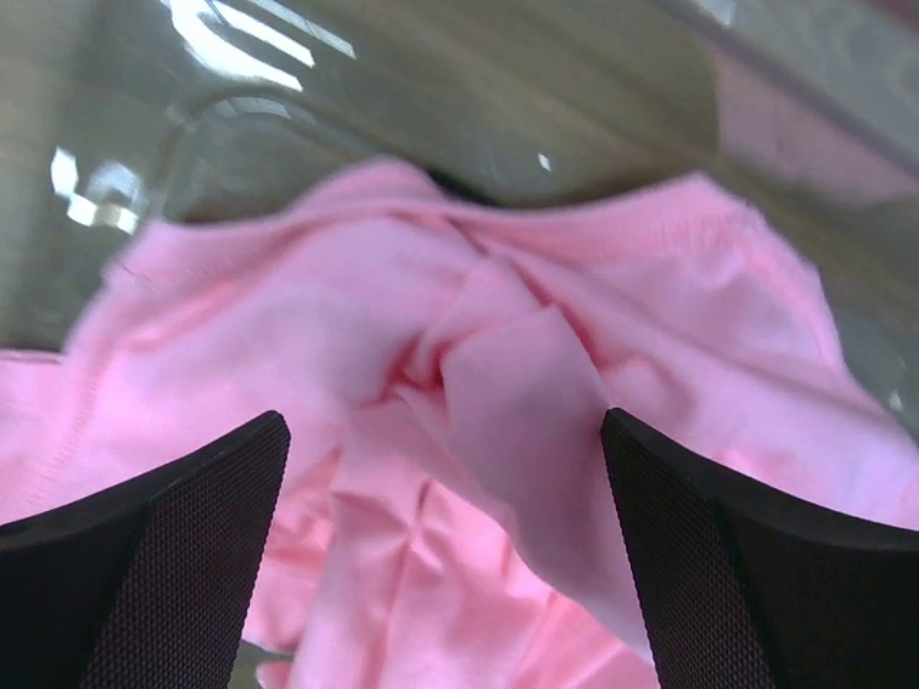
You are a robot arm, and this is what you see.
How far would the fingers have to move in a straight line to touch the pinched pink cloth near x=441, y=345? 2.7 centimetres.
